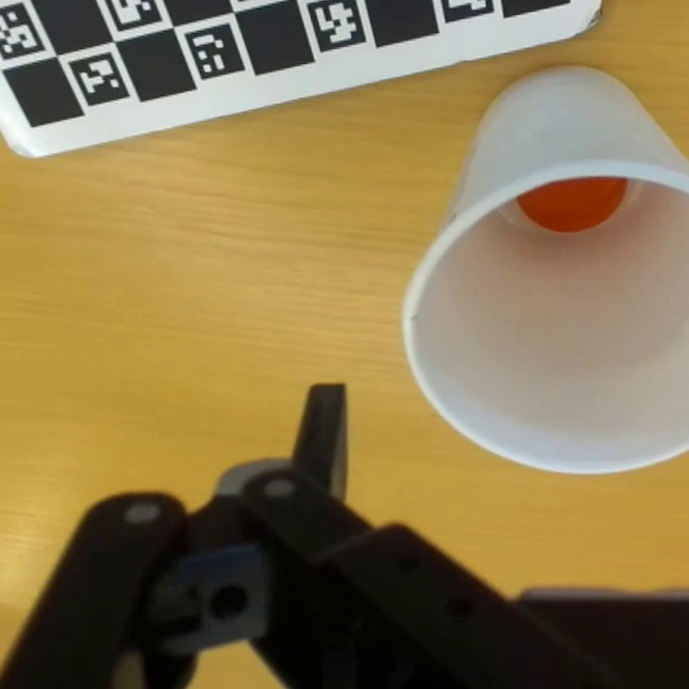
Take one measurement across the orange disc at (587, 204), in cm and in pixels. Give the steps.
Real span ≈ 3.5 cm
Endpoints: (523, 212), (623, 200)
Apparent span = sqrt((623 - 523)^2 + (212 - 200)^2) = 101 px
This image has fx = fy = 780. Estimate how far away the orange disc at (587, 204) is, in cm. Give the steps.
Distance from the camera = focal length * real span / apparent span = 780 * 3.5 / 101 = 27.0 cm
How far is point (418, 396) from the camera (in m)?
0.345
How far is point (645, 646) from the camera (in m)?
0.088
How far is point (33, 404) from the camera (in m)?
0.375
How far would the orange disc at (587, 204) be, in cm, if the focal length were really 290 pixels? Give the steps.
Distance from the camera = focal length * real span / apparent span = 290 * 3.5 / 101 = 10.0 cm
